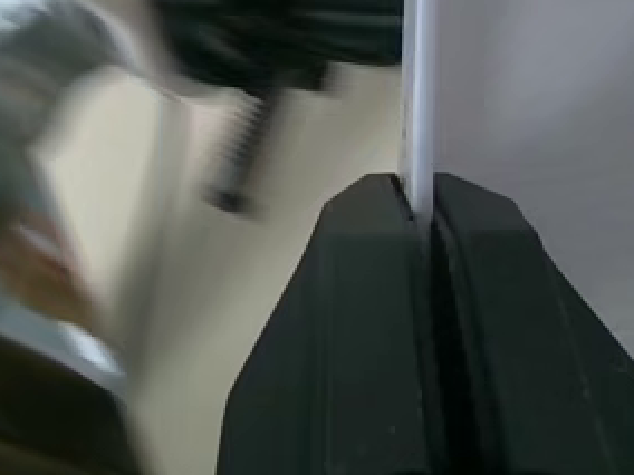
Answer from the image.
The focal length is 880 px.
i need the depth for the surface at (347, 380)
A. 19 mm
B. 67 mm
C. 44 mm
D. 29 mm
B
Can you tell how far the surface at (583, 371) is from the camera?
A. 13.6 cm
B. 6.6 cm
B
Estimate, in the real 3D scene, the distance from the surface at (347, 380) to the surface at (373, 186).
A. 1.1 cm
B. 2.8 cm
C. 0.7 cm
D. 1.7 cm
B
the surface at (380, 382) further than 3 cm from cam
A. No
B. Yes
B
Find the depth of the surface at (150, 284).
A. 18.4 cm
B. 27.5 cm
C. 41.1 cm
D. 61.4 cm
C
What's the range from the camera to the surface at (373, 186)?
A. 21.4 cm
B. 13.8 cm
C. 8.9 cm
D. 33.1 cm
C
